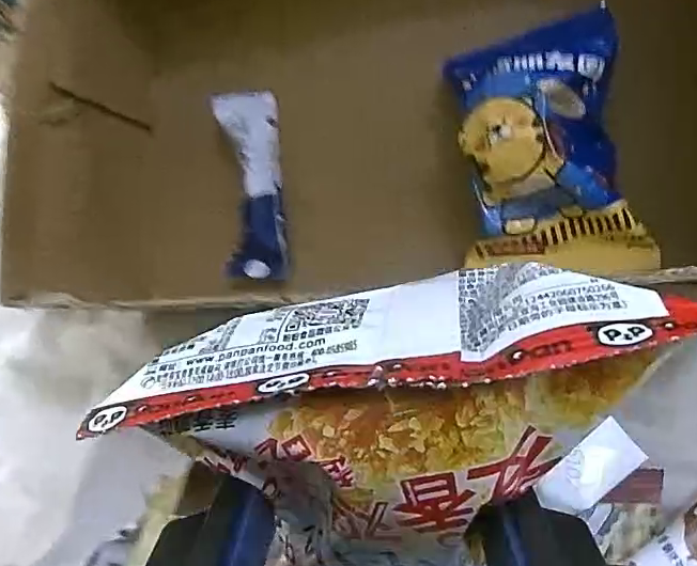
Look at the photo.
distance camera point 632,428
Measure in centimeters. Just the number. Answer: 21.5
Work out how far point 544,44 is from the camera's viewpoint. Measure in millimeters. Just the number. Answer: 237
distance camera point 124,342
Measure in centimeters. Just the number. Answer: 31.7
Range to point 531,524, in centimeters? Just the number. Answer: 9.0
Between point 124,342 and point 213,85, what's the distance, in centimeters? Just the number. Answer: 13.8
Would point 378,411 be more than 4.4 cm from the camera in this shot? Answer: Yes.
